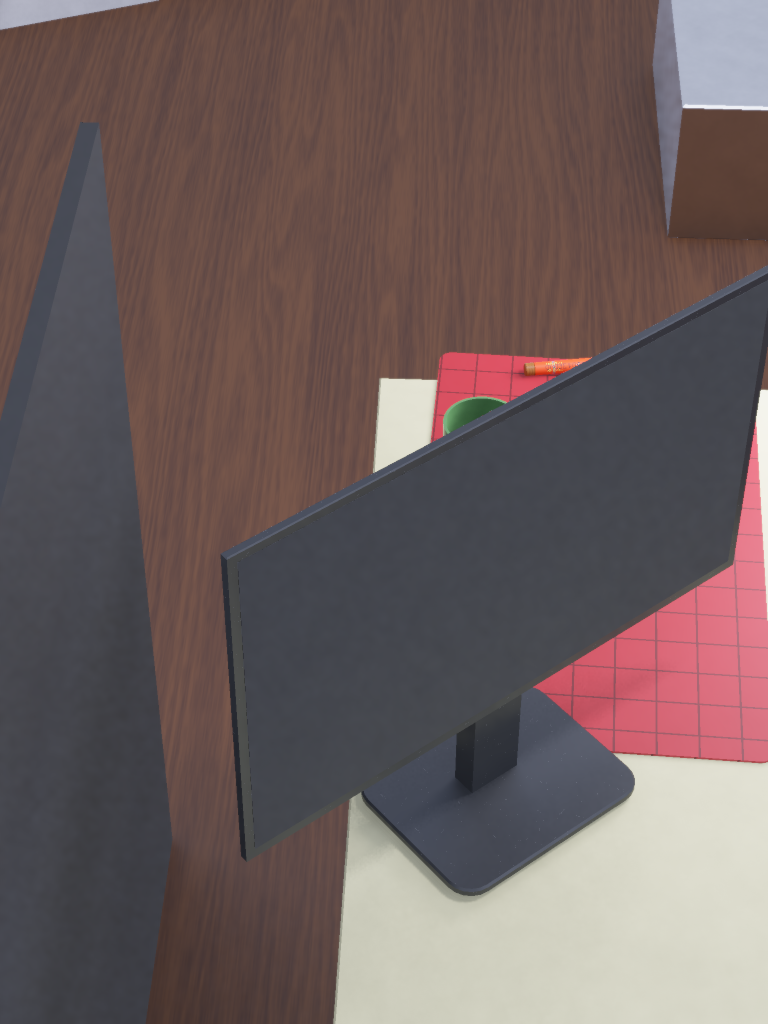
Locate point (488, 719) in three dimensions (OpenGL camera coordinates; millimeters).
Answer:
(95, -188, -1949)

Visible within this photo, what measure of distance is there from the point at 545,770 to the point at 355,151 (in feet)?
8.355

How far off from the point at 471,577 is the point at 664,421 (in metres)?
0.221

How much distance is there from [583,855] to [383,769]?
9.10 inches

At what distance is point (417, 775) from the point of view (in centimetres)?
202.0

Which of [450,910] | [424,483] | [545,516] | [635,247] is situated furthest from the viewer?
[635,247]

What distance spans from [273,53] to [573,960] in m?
3.112

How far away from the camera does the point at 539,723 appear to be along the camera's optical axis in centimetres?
206.8

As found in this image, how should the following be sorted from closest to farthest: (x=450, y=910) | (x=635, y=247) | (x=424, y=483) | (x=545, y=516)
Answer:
(x=424, y=483) < (x=545, y=516) < (x=450, y=910) < (x=635, y=247)

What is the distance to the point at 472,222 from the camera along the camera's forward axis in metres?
4.189

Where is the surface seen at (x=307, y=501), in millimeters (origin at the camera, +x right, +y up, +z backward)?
(-128, 18, -3604)

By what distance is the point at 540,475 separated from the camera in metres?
1.763

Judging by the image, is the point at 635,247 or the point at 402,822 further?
the point at 635,247

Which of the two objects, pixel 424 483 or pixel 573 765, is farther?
pixel 573 765

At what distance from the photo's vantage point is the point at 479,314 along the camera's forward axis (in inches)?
156.57

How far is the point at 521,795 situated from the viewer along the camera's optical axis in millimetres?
2003

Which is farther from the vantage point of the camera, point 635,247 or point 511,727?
point 635,247

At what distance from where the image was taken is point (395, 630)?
1.753 m

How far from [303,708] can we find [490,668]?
22.0 cm

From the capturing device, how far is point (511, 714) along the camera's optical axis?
1.970m

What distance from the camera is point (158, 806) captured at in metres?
2.918

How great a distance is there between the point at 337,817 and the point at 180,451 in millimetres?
847

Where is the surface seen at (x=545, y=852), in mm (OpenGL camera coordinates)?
(147, -311, -1963)
